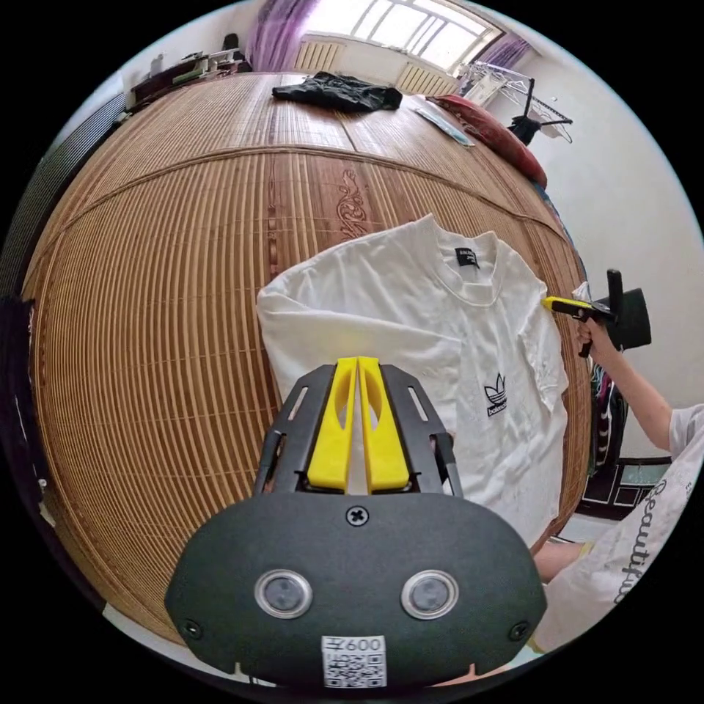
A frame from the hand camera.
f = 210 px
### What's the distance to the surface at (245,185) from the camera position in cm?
20.2

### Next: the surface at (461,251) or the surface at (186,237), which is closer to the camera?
surface at (186,237)

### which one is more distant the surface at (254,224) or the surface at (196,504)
surface at (254,224)

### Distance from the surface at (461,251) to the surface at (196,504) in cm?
51.3

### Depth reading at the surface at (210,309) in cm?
18.5

